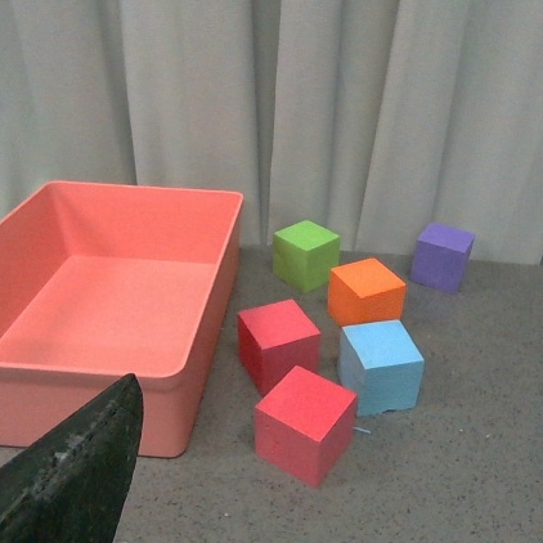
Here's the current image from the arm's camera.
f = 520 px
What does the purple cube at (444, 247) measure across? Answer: 6.5 cm
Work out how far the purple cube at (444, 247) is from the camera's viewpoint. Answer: 63.0 cm
